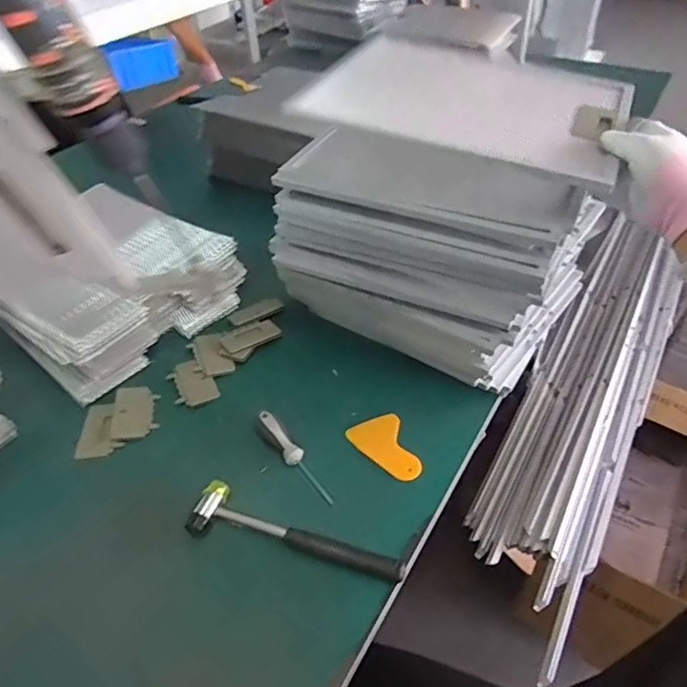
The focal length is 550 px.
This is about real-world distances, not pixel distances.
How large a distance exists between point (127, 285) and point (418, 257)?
0.344 meters

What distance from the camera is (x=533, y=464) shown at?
82.8 cm

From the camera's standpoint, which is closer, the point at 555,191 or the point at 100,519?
the point at 555,191

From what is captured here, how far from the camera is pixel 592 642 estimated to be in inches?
35.80

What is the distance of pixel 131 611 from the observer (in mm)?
654

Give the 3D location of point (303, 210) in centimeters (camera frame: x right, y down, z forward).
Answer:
(-4.9, -16.3, 67.2)

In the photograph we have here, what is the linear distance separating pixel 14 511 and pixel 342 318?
18.68 inches

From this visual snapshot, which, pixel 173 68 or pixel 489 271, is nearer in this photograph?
pixel 489 271

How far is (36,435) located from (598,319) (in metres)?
0.970

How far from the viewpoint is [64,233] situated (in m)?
0.353

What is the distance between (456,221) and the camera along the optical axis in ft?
1.880

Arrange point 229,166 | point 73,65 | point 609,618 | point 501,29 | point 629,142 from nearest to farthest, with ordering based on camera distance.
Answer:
point 73,65
point 629,142
point 609,618
point 229,166
point 501,29

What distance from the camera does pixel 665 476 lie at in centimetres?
114.4

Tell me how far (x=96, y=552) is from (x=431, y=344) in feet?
1.564

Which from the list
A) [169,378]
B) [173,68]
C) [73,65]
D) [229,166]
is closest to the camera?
[73,65]

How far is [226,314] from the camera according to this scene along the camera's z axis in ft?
2.876

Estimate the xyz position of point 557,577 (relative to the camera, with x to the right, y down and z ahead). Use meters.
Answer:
(0.281, 0.307, 0.712)

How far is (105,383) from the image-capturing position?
0.768 m

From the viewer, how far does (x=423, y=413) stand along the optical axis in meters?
0.724

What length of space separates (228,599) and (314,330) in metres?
0.388

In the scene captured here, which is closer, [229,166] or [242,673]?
[242,673]

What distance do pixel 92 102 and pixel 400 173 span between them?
0.340 metres

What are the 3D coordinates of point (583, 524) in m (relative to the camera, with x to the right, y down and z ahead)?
(0.336, 0.252, 0.756)
